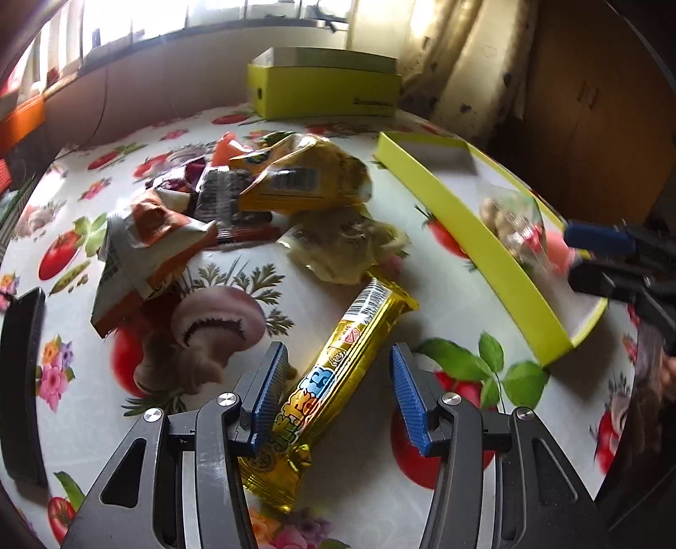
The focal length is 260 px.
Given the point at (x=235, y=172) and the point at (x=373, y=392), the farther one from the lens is the point at (x=235, y=172).
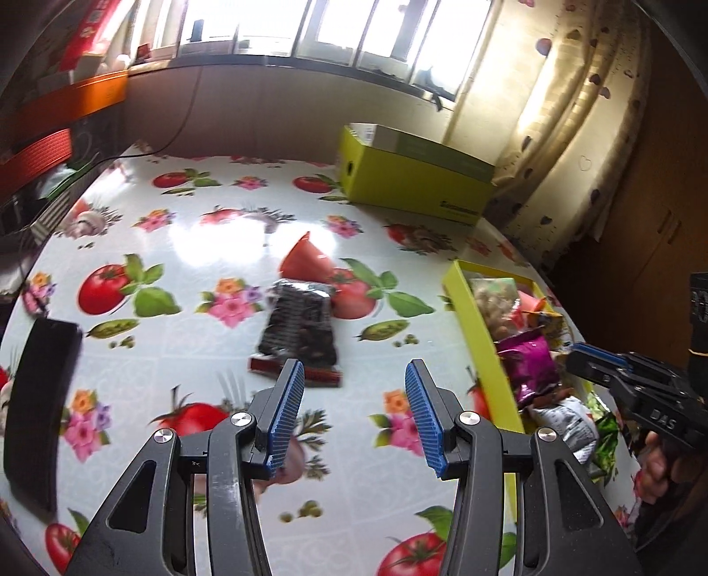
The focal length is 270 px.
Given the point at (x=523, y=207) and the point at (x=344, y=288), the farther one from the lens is the point at (x=523, y=207).
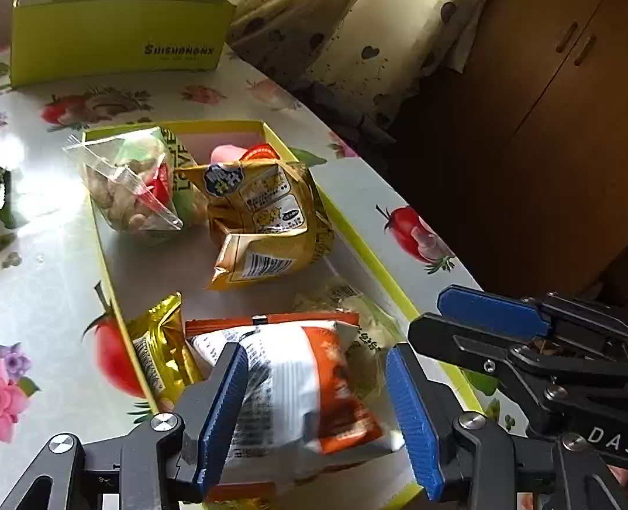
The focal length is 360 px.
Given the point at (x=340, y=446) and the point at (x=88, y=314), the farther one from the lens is the point at (x=88, y=314).
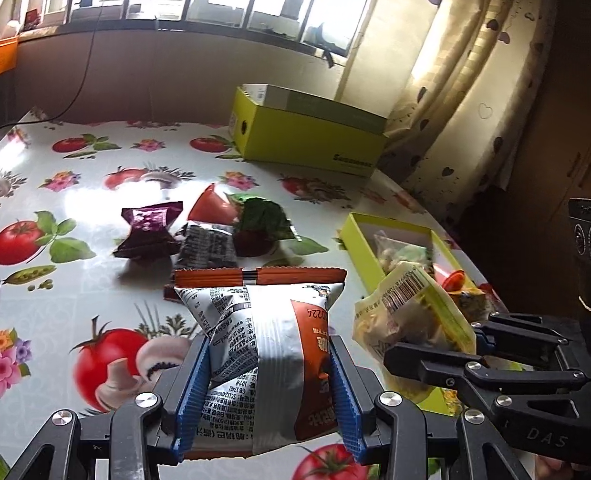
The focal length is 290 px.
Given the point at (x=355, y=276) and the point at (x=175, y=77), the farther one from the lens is the point at (x=175, y=77).
